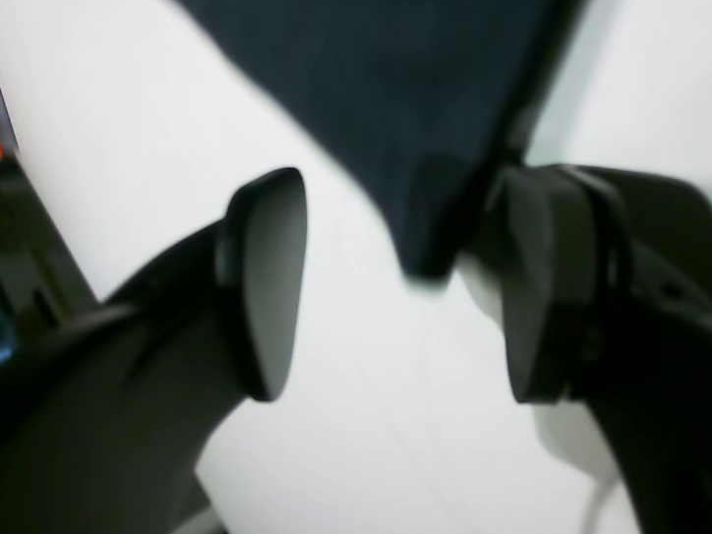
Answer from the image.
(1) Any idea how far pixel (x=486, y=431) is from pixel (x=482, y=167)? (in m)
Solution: 0.089 m
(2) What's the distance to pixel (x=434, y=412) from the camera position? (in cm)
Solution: 18.9 cm
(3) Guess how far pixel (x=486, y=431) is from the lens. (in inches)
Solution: 6.6 in
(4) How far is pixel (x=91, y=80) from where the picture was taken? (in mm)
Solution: 340 mm
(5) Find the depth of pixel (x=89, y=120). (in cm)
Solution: 38.2 cm
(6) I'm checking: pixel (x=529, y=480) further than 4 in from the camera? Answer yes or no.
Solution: yes
